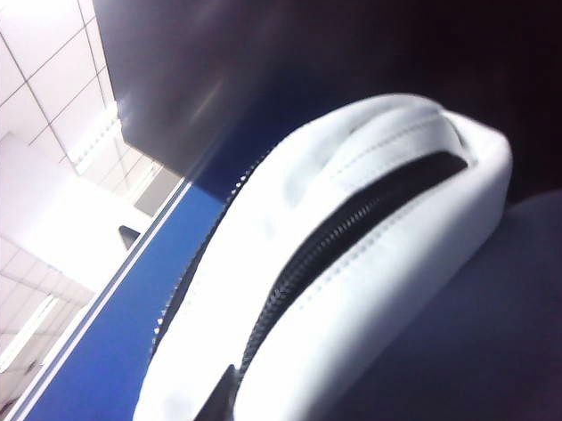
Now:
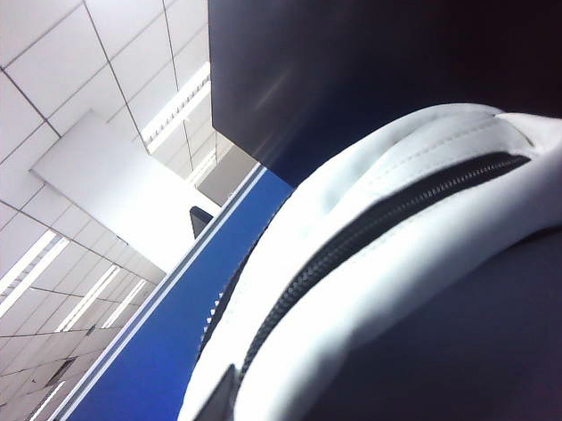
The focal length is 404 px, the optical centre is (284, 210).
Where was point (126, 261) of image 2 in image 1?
[62, 291]
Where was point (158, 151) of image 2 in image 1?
[88, 171]
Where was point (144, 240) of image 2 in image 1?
[79, 266]
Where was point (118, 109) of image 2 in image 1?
[41, 130]
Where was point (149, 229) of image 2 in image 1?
[83, 254]
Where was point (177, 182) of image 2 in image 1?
[111, 203]
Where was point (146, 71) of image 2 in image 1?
[69, 89]
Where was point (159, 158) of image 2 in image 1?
[90, 178]
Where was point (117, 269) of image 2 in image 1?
[53, 300]
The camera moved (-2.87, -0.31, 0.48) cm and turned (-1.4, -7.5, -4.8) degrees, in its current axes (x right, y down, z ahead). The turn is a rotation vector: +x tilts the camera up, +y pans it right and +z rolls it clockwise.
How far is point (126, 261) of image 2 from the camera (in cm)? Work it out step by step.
Same point in image 1: (62, 291)
Lens distortion: small
Corrected for the turn = (62, 291) rotated by (1.4, 7.5, 4.8) degrees = (122, 261)
Disparity in x = 122 - 126 = -4 px, too small to triangulate
Depth by eye ~ 436.1 cm
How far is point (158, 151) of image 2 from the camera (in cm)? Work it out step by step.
Same point in image 1: (88, 171)
Lens distortion: small
Corrected for the turn = (88, 171) rotated by (1.4, 7.5, 4.8) degrees = (153, 150)
Disparity in x = 153 - 158 = -5 px, too small to triangulate
Depth by eye ~ 350.6 cm
